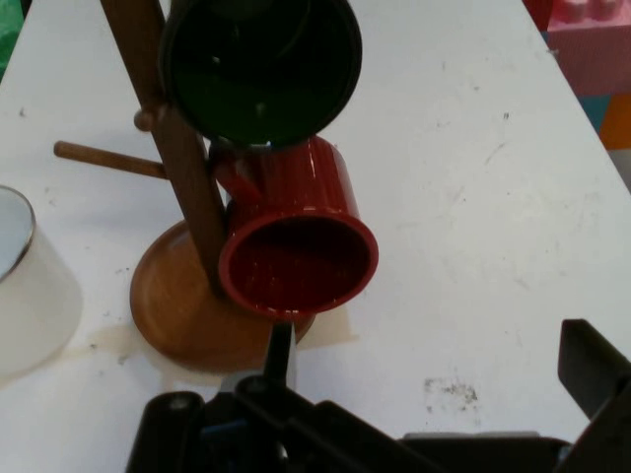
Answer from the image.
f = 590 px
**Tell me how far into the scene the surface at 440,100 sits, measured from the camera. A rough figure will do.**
Close to 59 cm.

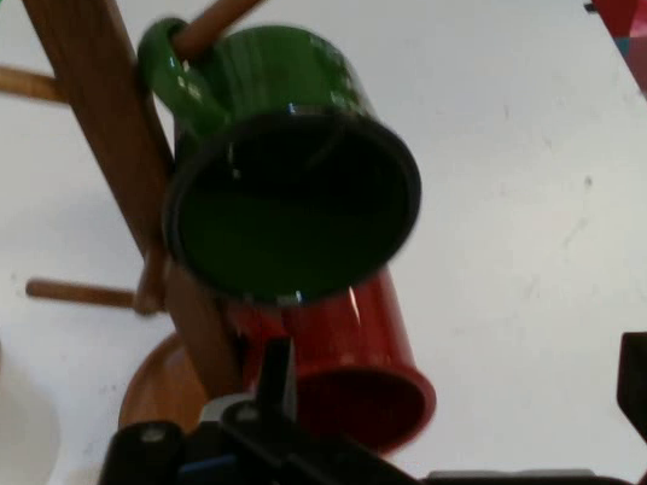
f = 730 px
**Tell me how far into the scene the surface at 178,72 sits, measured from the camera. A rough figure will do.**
Close to 22 cm.

